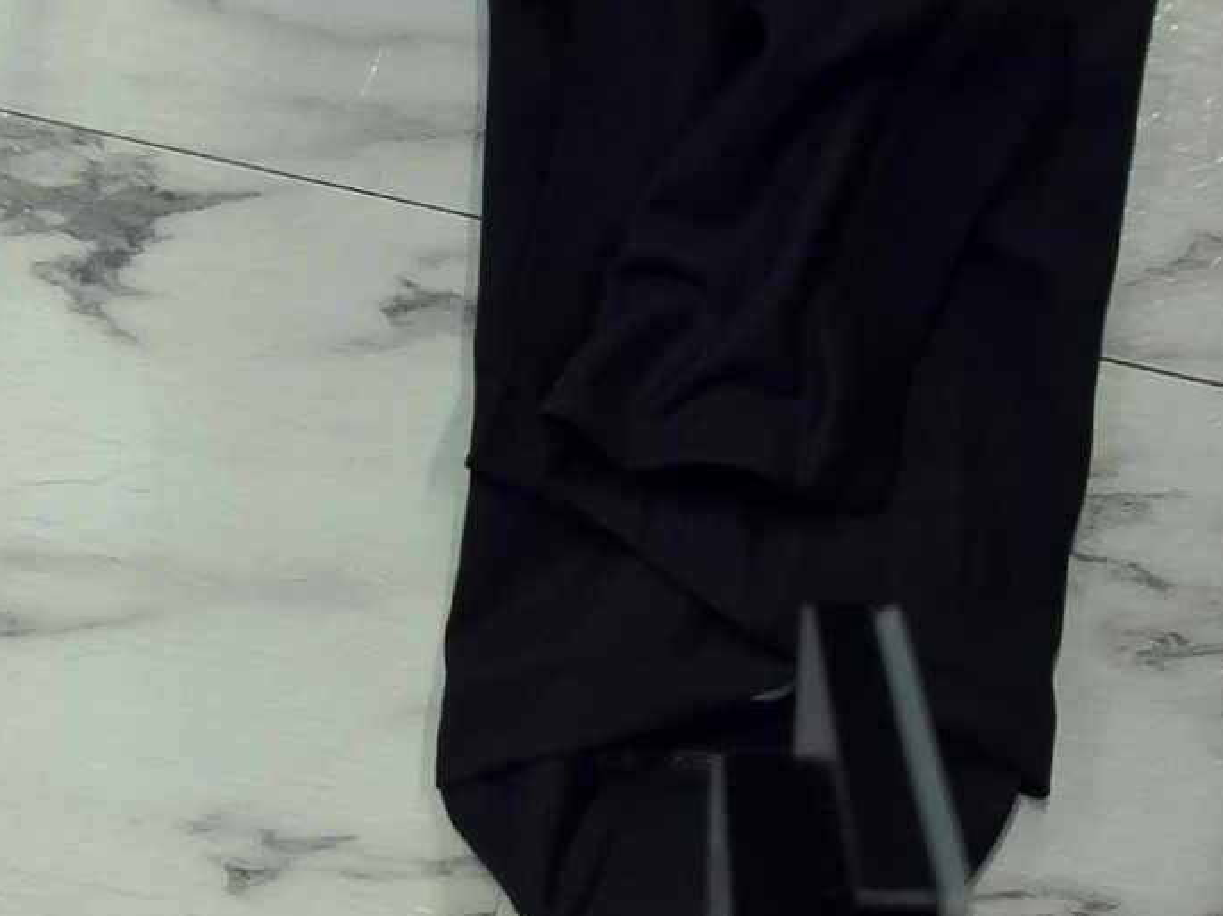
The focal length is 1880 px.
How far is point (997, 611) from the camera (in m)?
0.567
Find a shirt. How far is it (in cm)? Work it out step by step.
Location: (823, 318)
Opposite edges: (478, 293), (1104, 321)
Size in pixels = sqrt((1104 - 478)**2 + (321 - 293)**2) = 627 px
Actual size ~ 19.0 cm
Distance = focal length * actual size / size in pixels = 1880 * 19.0 / 627 = 57.0 cm
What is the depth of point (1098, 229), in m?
0.563
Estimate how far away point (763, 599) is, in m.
0.549
